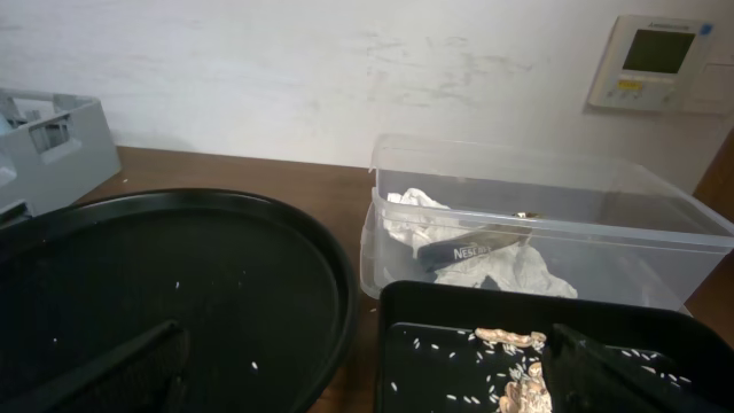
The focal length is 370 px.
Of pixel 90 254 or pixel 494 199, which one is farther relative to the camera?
pixel 494 199

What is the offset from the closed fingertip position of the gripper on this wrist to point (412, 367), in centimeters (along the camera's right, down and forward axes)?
(3.7, 8.9, 19.1)

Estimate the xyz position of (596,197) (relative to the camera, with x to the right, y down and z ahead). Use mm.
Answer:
(297, -10, 472)

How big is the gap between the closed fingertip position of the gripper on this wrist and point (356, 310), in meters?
0.22

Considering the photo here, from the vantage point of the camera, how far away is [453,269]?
0.36 metres

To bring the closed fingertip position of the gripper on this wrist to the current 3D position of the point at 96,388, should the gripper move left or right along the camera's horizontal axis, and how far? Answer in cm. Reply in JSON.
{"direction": "left", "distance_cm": 4.6}

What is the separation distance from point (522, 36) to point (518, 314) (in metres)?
0.40

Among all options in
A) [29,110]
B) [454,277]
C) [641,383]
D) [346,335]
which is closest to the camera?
[641,383]

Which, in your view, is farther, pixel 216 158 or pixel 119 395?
pixel 216 158

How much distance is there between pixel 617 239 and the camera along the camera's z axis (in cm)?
29.5

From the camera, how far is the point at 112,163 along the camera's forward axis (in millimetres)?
525

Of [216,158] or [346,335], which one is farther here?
[216,158]

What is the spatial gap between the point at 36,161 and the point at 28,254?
0.350 feet

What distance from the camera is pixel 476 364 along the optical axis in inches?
11.48

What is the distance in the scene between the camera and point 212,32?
0.54 meters

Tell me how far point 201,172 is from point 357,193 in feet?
0.78

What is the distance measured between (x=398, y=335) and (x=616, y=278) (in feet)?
0.65

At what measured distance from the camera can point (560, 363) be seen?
87mm

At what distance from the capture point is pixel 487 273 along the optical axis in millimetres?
371

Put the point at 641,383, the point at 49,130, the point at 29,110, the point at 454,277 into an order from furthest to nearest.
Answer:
1. the point at 29,110
2. the point at 49,130
3. the point at 454,277
4. the point at 641,383

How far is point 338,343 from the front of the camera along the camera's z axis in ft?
0.91

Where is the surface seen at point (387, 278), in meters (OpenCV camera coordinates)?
(0.022, 0.069, 0.358)

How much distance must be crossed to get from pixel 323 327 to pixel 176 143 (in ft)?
1.52

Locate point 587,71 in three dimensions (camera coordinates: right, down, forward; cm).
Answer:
(32.8, -19.6, 54.0)

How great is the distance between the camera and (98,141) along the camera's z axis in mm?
493

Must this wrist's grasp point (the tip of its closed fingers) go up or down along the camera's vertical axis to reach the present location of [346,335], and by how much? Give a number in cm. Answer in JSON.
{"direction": "down", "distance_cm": 6.4}

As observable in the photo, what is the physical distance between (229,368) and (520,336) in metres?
0.24
